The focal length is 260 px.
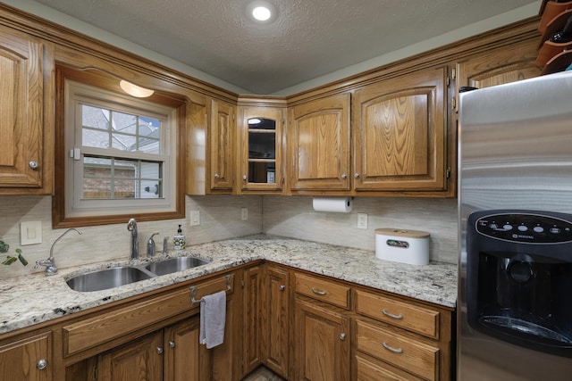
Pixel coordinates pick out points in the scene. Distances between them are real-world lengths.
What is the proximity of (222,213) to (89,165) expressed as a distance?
107 centimetres

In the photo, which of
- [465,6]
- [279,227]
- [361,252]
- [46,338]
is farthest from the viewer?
[279,227]

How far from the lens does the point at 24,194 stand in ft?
3.82

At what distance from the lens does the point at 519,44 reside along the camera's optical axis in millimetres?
1220

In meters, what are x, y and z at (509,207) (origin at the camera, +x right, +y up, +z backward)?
(0.75, -0.06, -0.86)

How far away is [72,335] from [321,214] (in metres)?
1.79

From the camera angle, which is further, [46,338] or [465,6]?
[465,6]

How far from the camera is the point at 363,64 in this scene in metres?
2.09

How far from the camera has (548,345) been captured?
0.80 meters

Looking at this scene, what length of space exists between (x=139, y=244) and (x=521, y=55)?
2477 mm

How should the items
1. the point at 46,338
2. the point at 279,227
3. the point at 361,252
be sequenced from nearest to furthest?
the point at 46,338, the point at 361,252, the point at 279,227

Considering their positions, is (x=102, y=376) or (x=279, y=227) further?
(x=279, y=227)

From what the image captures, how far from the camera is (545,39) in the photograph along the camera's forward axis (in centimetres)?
103

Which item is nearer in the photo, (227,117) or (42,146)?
(42,146)

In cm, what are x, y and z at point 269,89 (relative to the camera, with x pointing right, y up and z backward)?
(-17, 105, -266)

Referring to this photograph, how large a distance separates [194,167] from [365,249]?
151cm

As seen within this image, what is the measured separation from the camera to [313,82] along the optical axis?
2395 millimetres

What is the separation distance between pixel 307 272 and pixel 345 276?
27cm

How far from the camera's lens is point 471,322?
3.10 feet

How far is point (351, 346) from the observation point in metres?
1.45

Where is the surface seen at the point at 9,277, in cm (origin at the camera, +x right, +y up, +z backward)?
(-145, -45, -134)

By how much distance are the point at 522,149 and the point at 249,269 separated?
1.58 metres

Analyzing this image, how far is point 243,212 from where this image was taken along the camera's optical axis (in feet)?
8.54
